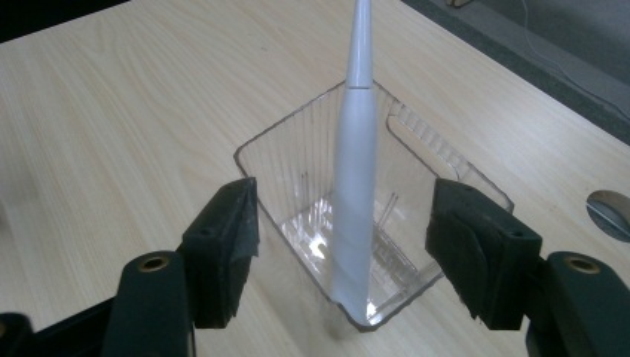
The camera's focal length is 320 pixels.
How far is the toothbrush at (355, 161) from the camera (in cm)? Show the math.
Physical size ≈ 2.3 cm
Edge pixels: (334, 160), (375, 162)
Size in the image = √((375 − 334)² + (162 − 160)²) = 41 px
Depth = focal length × physical size / size in the image = 320 × 2.3 / 41 = 18.0 cm
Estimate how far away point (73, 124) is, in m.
0.312
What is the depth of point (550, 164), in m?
0.301
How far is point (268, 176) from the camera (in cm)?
20.3
